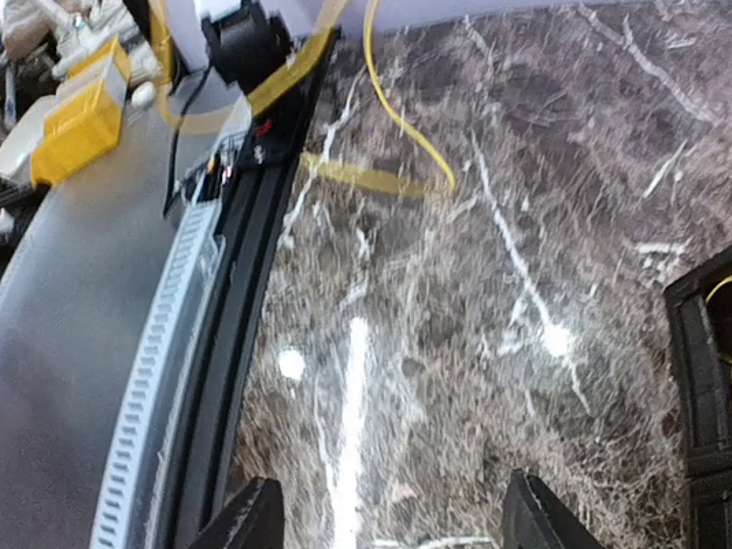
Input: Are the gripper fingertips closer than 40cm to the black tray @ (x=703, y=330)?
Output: Yes
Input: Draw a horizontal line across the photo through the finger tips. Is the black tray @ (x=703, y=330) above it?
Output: Yes
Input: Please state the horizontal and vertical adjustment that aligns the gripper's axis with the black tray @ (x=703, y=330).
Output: Right by 17.7cm, down by 4.5cm
